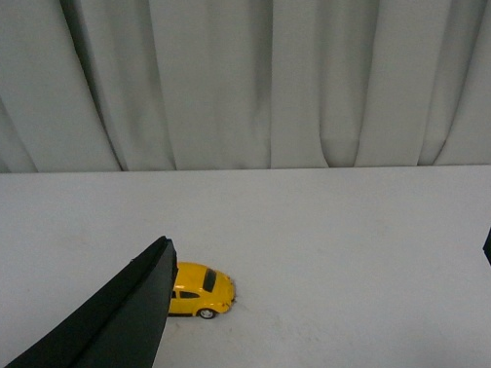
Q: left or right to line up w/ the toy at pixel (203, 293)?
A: Left
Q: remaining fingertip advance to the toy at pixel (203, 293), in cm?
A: 17.5 cm
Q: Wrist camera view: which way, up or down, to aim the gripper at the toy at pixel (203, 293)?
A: Down
